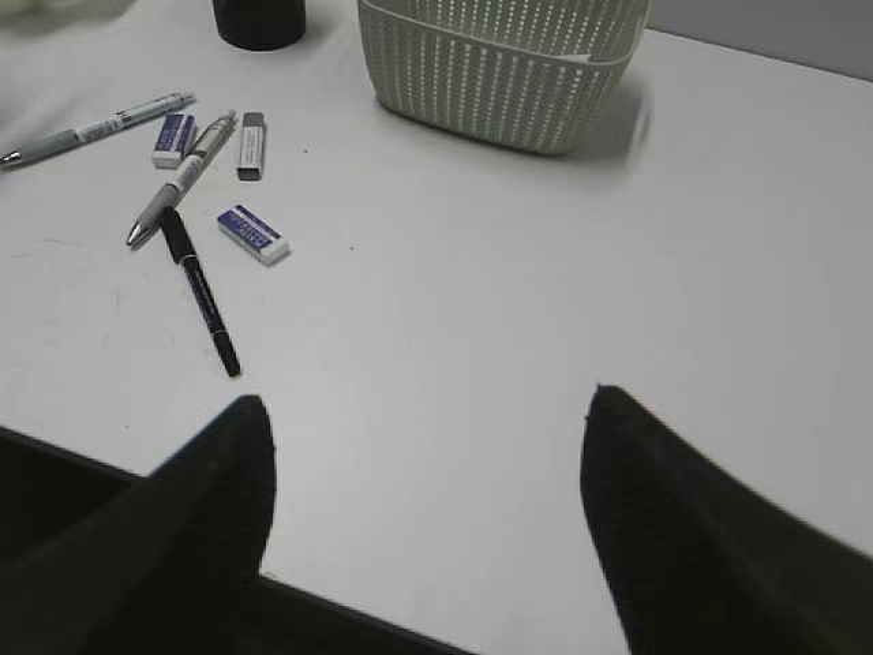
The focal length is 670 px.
Q: Before grasping the basket at (498, 70), what lateral and vertical alignment move is needed?
A. right: 52 millimeters, down: 28 millimeters B. left: 52 millimeters, down: 28 millimeters C. right: 52 millimeters, up: 28 millimeters D. left: 52 millimeters, up: 28 millimeters
A: C.
Q: Measure the gap from the fingertips to the eraser at (253, 232).
A. 908 millimeters B. 552 millimeters C. 204 millimeters D. 335 millimeters
A: D.
Q: If you want to line up with the black pen at (202, 302), is it a left or a right move?
A. left B. right
A: A.
